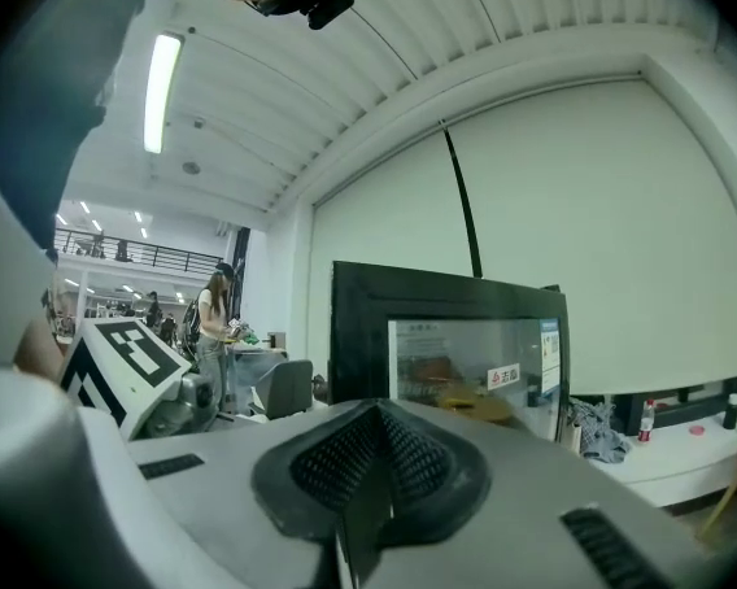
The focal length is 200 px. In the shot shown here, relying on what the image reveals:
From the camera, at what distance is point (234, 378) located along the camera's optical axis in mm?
1436

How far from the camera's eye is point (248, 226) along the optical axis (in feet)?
8.415

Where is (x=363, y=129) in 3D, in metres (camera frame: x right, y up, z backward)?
(-0.058, 1.410, -1.386)

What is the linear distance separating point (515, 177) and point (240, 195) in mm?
2982

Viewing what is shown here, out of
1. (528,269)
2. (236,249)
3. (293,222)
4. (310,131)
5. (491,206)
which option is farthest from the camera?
(236,249)

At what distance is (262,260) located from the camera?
2.748 metres

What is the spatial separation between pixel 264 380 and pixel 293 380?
211 millimetres

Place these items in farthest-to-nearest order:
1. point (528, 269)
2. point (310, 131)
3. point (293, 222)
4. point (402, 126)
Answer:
point (293, 222) > point (310, 131) > point (402, 126) > point (528, 269)

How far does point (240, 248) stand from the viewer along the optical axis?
4.644 meters

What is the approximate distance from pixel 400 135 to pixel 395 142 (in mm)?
75

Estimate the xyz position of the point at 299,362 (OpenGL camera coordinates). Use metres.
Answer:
(-0.495, -0.481, -1.319)

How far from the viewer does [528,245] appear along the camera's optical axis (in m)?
0.812

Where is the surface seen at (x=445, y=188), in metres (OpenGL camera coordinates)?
(0.505, 0.706, -1.152)

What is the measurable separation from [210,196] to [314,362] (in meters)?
2.539

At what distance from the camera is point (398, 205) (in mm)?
1392

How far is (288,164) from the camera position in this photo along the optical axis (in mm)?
1892

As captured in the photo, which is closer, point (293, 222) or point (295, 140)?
point (295, 140)

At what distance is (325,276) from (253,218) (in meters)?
1.698

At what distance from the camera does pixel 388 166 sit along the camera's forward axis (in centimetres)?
150.2

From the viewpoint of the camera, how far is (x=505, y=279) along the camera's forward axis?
894mm

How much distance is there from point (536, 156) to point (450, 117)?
0.726 m

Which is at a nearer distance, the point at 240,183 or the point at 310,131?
the point at 310,131

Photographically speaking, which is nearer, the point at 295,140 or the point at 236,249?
the point at 295,140
